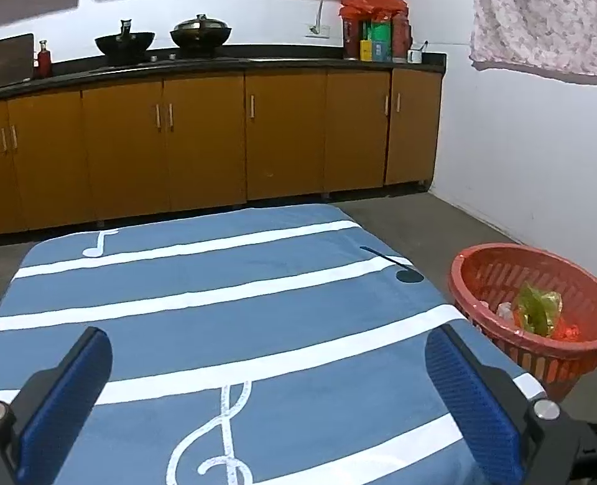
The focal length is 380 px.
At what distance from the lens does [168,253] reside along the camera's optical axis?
1.747 feet

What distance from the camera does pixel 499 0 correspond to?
1.41m

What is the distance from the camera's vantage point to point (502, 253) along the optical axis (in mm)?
581

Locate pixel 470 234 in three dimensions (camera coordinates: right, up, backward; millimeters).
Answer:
(873, 36, -1798)

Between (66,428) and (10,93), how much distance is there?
6.047 feet

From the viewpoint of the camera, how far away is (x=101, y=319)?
15.21 inches

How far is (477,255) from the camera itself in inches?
22.13

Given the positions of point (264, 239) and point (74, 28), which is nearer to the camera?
point (264, 239)

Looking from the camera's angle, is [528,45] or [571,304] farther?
[528,45]

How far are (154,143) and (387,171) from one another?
127.9cm

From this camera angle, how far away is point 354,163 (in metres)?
2.04

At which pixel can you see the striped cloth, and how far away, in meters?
[209, 317], 0.406 meters

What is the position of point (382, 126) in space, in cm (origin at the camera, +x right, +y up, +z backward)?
(46.6, 63.0, -199.6)

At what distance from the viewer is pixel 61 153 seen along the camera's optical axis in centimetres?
147.1

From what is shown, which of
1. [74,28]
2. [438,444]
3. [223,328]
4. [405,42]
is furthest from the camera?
[405,42]

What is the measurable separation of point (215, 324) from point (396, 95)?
189.1cm

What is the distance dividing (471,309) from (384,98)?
1749mm

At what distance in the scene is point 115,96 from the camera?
1.47 meters
